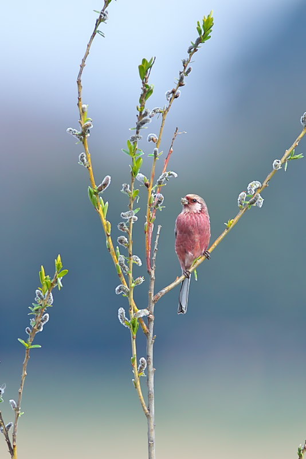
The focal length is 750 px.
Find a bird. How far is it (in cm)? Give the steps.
Location: (191, 240)
Endpoints: (183, 312), (196, 194)
Apparent size = √((196 - 183)² + (312 - 194)²) = 119 px
Actual size ≈ 14.5 cm
Depth = focal length · actual size / apparent size = 750 · 14.5 / 119 = 91.4 cm
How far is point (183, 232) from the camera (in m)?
0.92
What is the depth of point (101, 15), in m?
0.61
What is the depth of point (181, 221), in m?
0.93
